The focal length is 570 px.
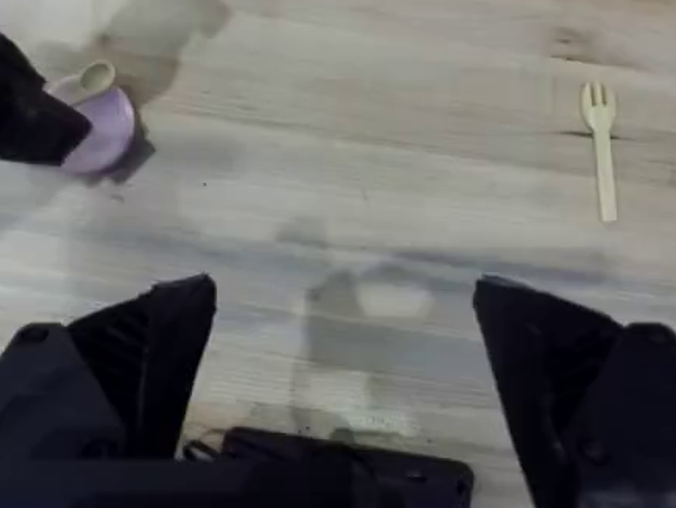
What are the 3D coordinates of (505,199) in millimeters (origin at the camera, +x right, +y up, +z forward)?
(136, 45, 463)

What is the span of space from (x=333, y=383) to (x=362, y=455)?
0.062m

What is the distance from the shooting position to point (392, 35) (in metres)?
0.466

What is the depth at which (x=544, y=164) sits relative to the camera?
18.20 inches

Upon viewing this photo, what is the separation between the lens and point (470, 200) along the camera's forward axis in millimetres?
463

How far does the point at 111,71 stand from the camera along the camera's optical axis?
457mm

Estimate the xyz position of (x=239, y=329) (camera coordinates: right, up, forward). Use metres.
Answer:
(-0.080, -0.061, 0.468)

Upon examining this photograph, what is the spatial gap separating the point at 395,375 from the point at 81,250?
0.910ft

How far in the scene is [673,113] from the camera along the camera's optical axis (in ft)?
1.509

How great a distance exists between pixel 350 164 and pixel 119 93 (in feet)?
0.640

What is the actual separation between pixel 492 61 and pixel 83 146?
0.340 meters

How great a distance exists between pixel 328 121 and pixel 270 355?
7.78 inches

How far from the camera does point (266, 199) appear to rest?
18.42 inches

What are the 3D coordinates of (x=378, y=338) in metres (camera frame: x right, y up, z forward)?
(0.033, -0.069, 0.465)

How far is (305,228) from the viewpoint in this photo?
1.531 feet

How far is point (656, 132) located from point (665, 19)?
3.63 inches

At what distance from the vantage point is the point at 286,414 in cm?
46.8

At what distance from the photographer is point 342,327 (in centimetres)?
46.6
